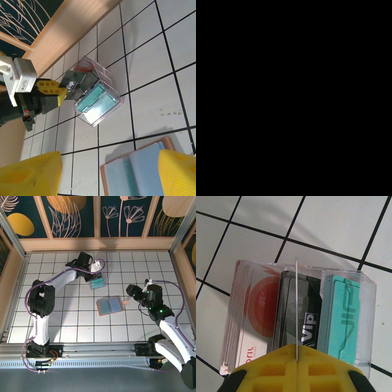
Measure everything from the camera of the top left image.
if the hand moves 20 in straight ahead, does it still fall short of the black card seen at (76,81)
No

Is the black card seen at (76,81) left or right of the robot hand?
The black card seen at (76,81)? left.

